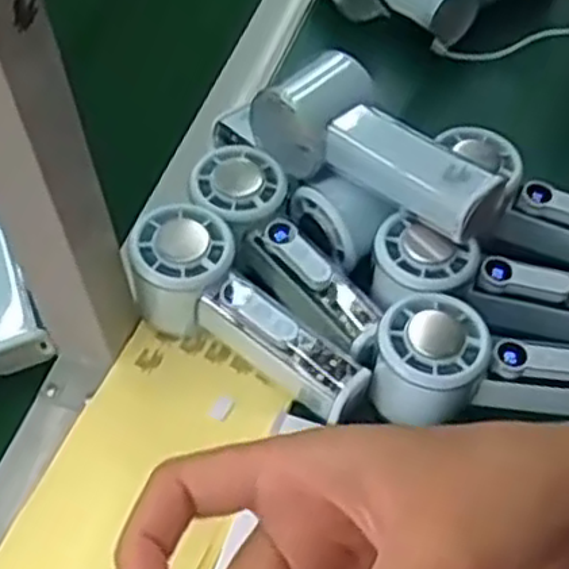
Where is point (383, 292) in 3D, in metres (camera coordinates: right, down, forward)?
(0.055, 0.005, 0.480)

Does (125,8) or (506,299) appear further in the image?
(125,8)

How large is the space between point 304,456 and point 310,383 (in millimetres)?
227

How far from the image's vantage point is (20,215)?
410mm

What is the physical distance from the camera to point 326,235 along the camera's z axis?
20.14 inches

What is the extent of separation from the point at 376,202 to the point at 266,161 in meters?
0.073

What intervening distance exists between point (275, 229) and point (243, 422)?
0.115 meters

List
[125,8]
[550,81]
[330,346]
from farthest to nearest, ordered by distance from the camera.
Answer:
[125,8] → [550,81] → [330,346]

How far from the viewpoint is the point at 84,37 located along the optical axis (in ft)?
3.096

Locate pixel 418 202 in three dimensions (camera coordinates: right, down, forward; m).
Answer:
(0.073, -0.045, 0.473)

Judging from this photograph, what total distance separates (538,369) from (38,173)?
267mm

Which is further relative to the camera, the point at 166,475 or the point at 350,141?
the point at 350,141

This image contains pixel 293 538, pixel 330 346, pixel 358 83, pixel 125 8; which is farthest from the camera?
pixel 125 8

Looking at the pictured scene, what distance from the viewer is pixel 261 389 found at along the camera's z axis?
0.482 m

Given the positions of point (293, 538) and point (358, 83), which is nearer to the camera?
point (293, 538)

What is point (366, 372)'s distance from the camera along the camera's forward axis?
0.453 meters

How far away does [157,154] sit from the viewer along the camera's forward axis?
105.4 centimetres

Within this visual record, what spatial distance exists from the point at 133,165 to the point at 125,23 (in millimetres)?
184

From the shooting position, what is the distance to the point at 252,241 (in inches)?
20.05

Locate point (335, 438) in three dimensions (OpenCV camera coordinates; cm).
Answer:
(1.4, 4.3, 23.3)

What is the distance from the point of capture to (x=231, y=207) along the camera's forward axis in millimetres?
500

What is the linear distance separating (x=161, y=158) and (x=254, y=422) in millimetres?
643

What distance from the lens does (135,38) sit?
0.945m
